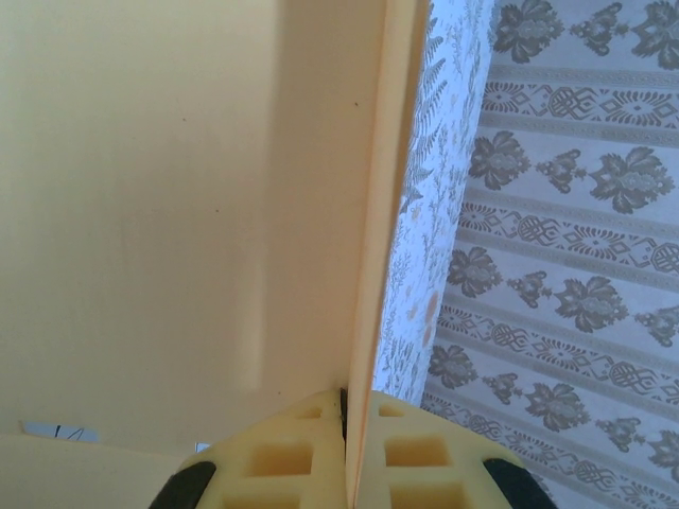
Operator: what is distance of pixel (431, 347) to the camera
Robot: Around 536mm.
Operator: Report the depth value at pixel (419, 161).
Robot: Around 337mm.
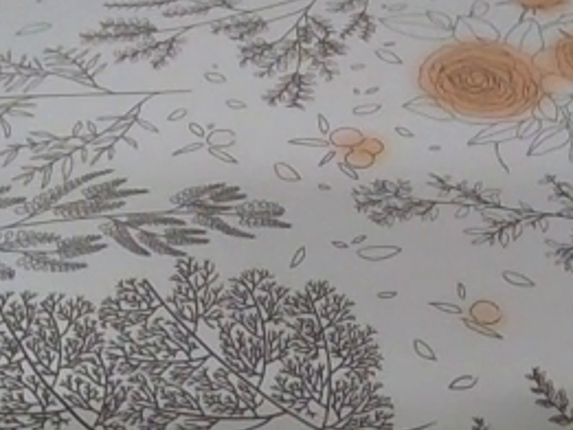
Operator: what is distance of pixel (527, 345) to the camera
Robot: Around 204mm.
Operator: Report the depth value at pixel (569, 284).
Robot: Around 216mm.
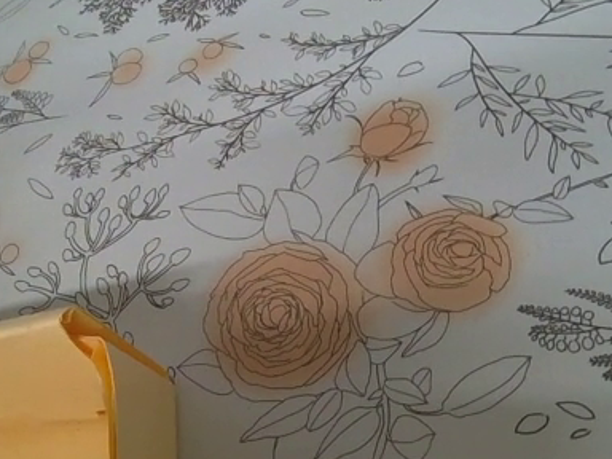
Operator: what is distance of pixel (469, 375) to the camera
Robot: Around 134mm.
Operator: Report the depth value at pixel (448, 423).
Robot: Around 130mm.
